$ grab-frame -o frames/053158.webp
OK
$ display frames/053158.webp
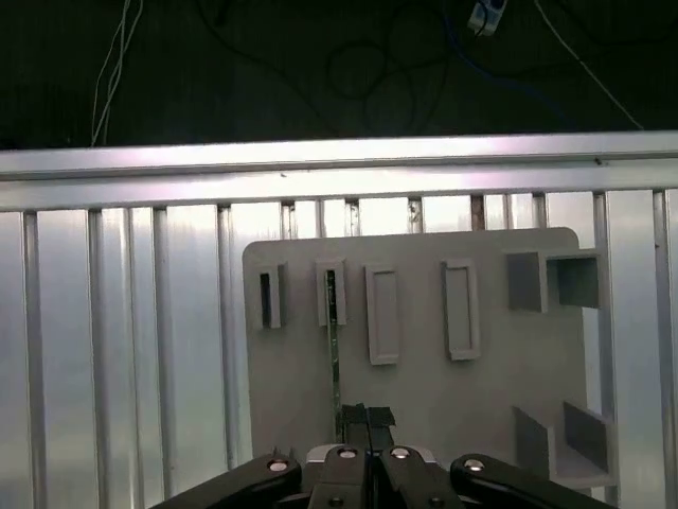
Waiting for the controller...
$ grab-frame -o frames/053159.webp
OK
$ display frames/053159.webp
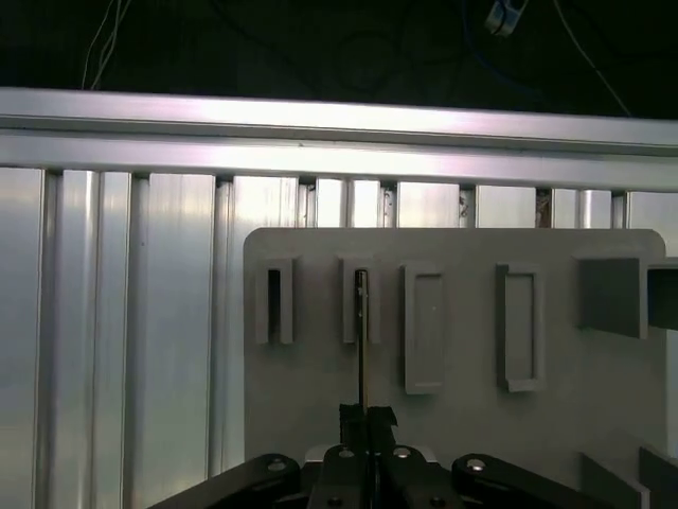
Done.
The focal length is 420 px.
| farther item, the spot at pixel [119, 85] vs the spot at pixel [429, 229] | the spot at pixel [119, 85] |
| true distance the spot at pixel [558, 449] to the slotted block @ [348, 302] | 0.128 metres |
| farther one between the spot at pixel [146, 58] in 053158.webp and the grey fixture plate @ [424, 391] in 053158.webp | the spot at pixel [146, 58] in 053158.webp |
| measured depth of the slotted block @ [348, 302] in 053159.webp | 0.182 metres |
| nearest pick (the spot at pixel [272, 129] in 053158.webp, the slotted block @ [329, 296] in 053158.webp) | the slotted block @ [329, 296] in 053158.webp |
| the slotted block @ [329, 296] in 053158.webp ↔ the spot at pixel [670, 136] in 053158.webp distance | 0.243 metres |
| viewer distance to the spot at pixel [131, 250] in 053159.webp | 0.201 metres |
